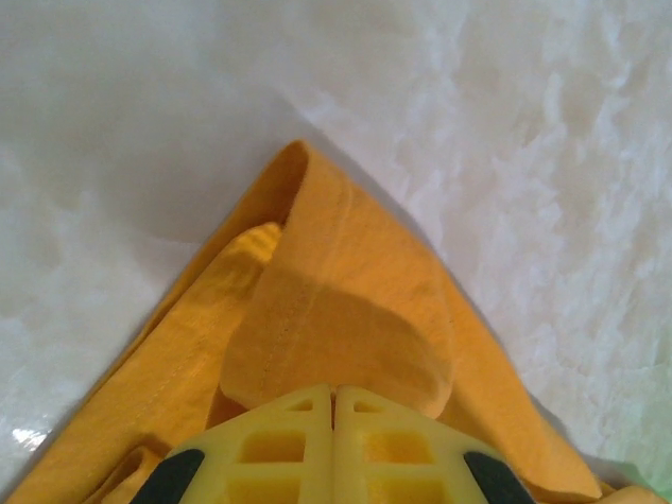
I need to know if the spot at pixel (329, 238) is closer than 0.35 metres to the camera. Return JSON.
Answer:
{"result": true}
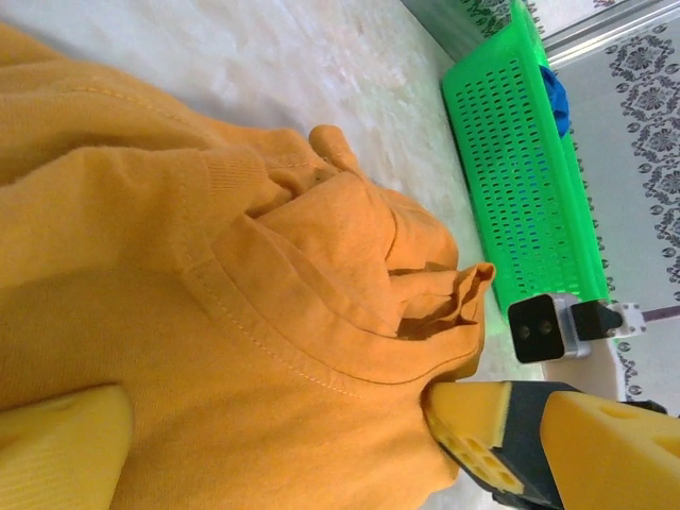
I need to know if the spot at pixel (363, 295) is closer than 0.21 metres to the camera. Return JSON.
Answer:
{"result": true}
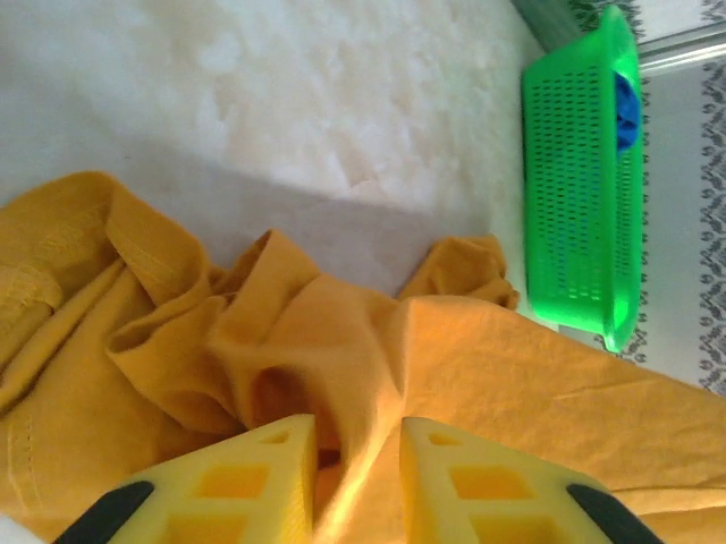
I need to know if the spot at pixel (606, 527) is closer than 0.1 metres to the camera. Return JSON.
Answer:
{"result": true}
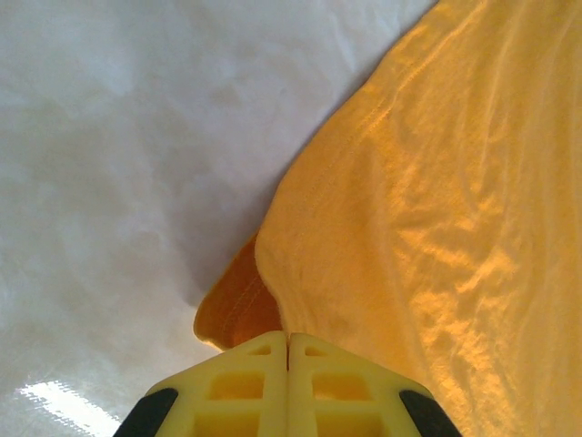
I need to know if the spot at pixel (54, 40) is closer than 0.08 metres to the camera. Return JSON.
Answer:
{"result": false}
